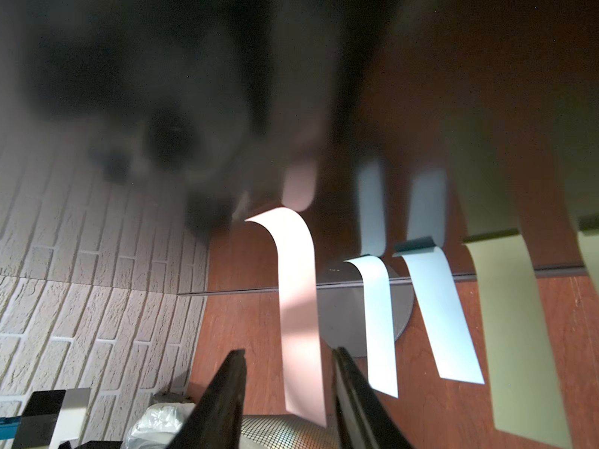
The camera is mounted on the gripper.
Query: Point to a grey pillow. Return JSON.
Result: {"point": null}
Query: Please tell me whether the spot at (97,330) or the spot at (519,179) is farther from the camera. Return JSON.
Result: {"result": "spot at (97,330)"}
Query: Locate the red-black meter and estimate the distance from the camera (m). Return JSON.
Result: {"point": null, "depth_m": null}
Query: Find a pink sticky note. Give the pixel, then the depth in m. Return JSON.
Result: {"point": [299, 311], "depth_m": 0.093}
